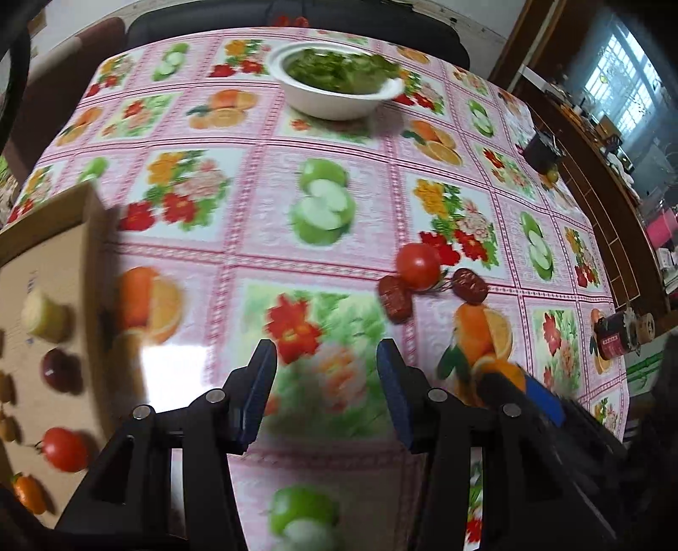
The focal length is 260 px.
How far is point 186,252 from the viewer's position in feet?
0.532

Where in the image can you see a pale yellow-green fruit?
(42,316)

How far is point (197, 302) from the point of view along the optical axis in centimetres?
15.0

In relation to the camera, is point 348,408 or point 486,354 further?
point 486,354

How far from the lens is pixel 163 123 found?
0.212 meters

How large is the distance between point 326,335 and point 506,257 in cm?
19.0

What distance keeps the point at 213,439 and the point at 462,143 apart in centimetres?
37.9

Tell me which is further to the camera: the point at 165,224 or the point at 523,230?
the point at 523,230

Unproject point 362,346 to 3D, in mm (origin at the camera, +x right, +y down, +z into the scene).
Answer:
(22, 42, 156)

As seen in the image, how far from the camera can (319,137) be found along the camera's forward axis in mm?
227

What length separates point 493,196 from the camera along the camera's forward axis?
0.239 m

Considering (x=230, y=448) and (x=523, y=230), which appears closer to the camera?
(x=230, y=448)

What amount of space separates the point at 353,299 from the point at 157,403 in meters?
0.142

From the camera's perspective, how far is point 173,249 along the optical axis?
161 millimetres

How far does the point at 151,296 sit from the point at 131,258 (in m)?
0.038

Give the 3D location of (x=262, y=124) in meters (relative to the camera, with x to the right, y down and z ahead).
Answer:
(-0.064, -0.154, 0.225)

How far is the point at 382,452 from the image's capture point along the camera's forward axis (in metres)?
0.129

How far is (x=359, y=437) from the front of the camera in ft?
0.433

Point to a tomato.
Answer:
[63,449]
